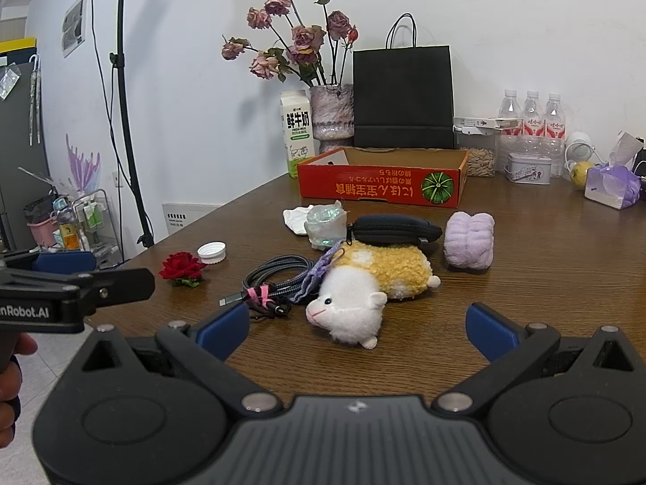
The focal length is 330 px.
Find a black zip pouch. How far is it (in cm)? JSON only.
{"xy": [394, 228], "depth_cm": 32.4}
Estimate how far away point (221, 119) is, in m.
1.086
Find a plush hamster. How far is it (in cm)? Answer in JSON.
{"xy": [370, 287], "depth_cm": 27.8}
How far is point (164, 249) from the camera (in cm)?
48.7
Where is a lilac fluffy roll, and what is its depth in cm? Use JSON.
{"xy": [470, 239], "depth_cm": 35.6}
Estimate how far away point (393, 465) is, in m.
0.040
